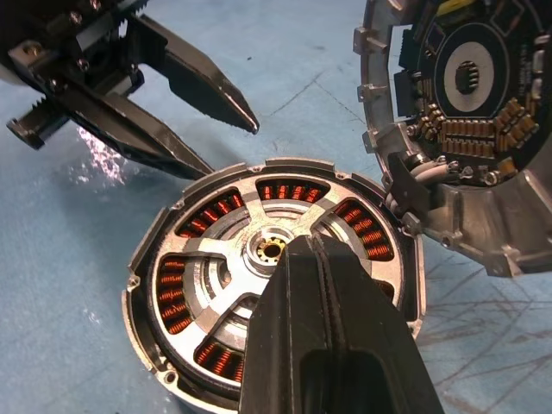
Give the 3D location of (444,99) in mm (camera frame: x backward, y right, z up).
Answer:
(-95, 49, 30)

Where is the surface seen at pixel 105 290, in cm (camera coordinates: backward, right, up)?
(-14.6, -7.1, -3.6)

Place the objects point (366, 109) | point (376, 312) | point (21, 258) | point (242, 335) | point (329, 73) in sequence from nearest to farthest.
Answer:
point (376, 312), point (242, 335), point (366, 109), point (21, 258), point (329, 73)

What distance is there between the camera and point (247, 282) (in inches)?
4.32

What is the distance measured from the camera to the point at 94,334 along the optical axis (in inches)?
5.24

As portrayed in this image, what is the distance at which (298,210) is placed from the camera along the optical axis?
130 millimetres

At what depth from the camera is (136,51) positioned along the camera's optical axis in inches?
6.31

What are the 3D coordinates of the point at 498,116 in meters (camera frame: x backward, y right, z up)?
(-0.080, 0.054, 0.021)

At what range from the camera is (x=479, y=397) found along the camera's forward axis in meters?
0.108

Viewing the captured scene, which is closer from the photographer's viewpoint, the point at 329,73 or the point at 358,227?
the point at 358,227

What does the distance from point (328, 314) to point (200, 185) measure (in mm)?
86

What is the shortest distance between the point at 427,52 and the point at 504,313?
0.320 ft

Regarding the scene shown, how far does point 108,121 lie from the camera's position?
5.42 inches

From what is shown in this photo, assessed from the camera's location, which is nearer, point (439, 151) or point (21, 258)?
point (439, 151)

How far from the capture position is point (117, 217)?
0.176 m

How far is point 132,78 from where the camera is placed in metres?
0.161

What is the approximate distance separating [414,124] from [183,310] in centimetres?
9.5

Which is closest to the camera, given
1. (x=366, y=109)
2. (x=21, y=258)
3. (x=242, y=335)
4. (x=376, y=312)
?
(x=376, y=312)

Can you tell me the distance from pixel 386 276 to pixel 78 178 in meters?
0.181

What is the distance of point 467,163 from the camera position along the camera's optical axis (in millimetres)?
92

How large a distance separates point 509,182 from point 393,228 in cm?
4.7

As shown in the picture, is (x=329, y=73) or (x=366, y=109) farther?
(x=329, y=73)
